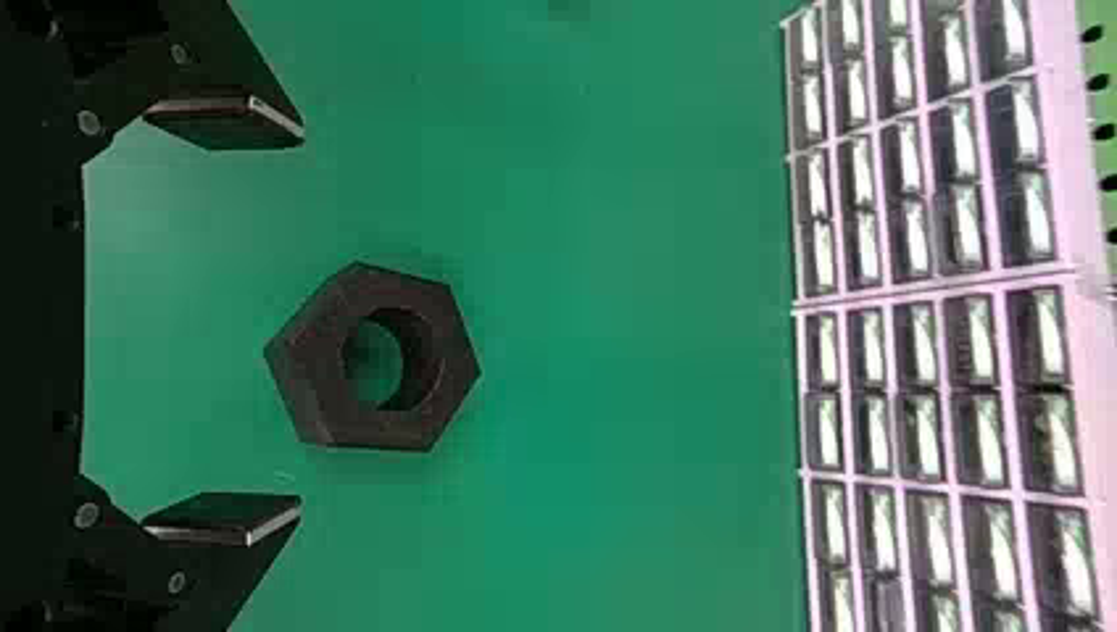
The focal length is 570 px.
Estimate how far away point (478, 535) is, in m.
0.342
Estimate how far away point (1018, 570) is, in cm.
42.1
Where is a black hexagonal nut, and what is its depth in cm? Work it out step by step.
Pixel: (309, 377)
Endpoints: (267, 351), (474, 362)
Apparent span = √((474 − 267)² + (362 − 351)²) = 207 px
Real span ≈ 9.9 cm
Distance = focal length × real span ÷ apparent span = 570 × 9.9 ÷ 207 = 27.3 cm
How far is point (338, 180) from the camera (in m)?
0.313
